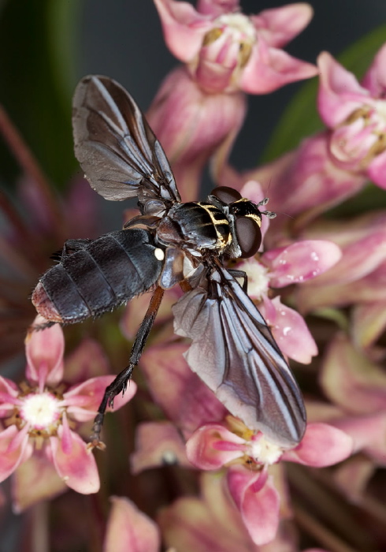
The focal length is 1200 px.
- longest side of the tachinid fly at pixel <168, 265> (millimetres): 16
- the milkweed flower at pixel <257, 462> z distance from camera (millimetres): 49
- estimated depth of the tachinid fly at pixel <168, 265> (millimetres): 49
